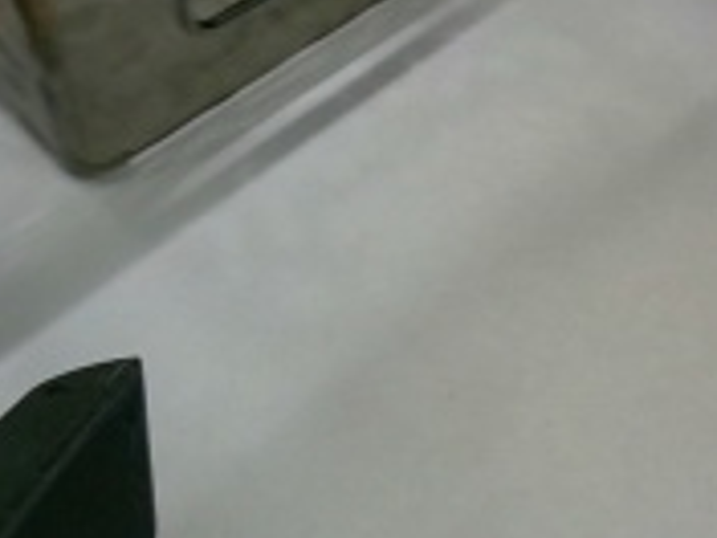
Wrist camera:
From where the picture was taken, pixel (450, 205) is about twenty-four centimetres away.
Taking depth into account, pixel (103, 124) and pixel (450, 205) are nine centimetres apart.
Looking through the camera, pixel (42, 238) is about twenty-two centimetres away.
